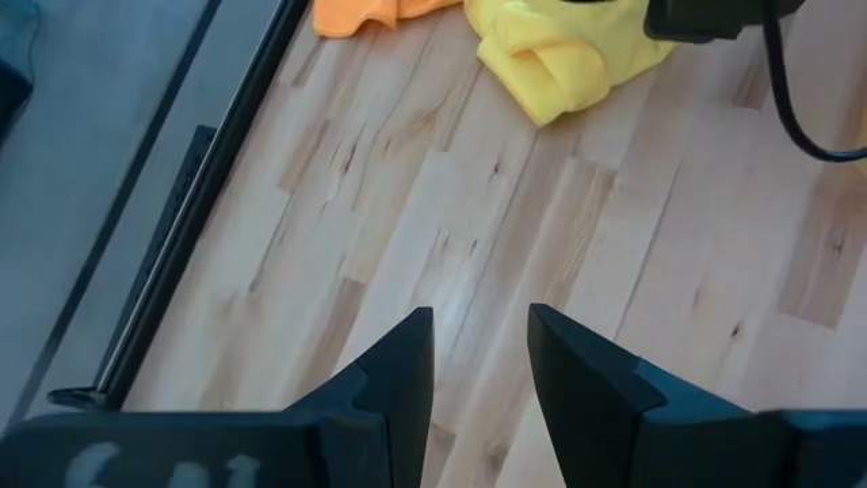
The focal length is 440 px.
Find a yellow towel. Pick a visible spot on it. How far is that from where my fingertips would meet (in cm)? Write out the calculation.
Where the fingertips would meet: at (478, 325), depth ≈ 11.0 cm
Yellow towel: at (564, 49), depth ≈ 36.9 cm
Forward = object depth − fingertip depth = 36.9 − 11.0 = 25.9 cm
Right of the fingertips ≈ 9.7 cm
Down from the fingertips ≈ -18.7 cm
Straight-line distance = √(forward² + right² + down²) = √(25.9² + 9.7² + (-18.7)²) = 33.4 cm
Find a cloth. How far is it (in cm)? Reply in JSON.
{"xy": [332, 26], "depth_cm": 49.6}
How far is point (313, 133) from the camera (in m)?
0.48
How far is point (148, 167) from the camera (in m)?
1.80
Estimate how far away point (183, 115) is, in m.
1.79
